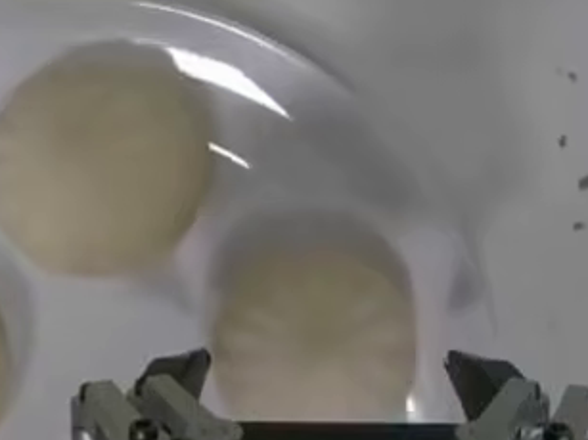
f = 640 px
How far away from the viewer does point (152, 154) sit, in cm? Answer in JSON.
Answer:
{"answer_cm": 23.5}
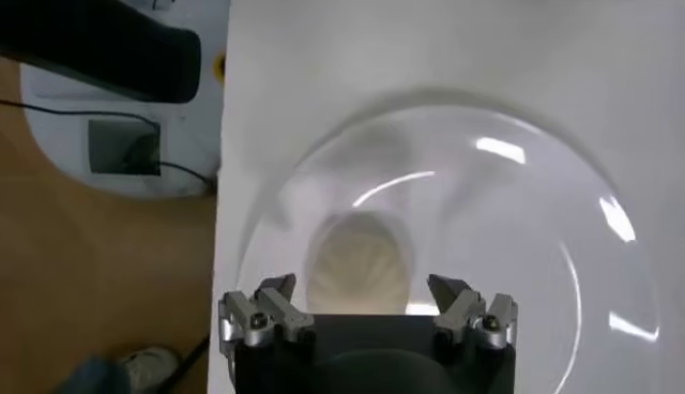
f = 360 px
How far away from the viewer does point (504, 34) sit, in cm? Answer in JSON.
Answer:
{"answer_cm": 30.1}
